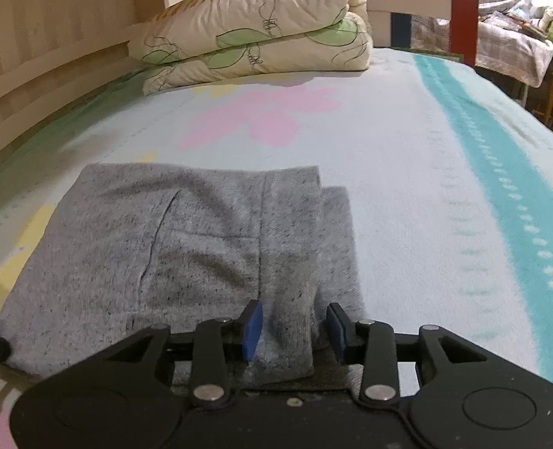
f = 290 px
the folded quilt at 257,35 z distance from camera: 603 millimetres
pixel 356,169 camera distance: 292 millimetres
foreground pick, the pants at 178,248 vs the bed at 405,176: the pants
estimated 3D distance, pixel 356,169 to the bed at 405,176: 52 millimetres
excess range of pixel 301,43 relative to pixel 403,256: 403 millimetres
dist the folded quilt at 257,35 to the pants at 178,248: 644 millimetres
